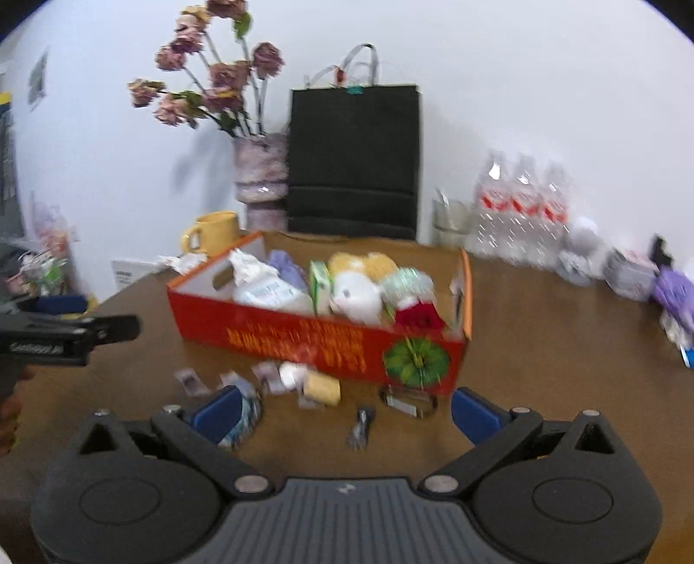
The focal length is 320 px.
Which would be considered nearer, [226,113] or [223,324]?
[223,324]

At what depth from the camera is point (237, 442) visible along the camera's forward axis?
243mm

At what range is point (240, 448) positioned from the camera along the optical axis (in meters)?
0.242

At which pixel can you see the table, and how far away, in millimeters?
[542, 347], 358 millimeters

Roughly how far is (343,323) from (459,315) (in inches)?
5.58

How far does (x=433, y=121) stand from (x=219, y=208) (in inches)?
23.95

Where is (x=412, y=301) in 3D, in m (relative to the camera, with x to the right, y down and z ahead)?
(0.074, -0.013, 0.370)

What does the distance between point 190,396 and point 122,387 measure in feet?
0.316

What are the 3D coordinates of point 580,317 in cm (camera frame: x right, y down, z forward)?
(37.2, 0.8, 42.1)

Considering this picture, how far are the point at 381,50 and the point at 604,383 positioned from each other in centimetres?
70.8

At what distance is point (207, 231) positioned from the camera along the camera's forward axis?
1.961 feet

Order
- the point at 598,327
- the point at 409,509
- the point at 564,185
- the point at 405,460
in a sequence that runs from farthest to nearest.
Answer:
the point at 564,185
the point at 598,327
the point at 405,460
the point at 409,509

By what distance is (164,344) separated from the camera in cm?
36.7

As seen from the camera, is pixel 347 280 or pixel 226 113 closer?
pixel 347 280

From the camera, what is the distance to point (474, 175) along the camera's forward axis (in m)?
0.587

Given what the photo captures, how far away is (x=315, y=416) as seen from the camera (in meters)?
0.276

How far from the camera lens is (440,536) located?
4.2 centimetres

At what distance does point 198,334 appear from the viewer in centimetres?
35.6
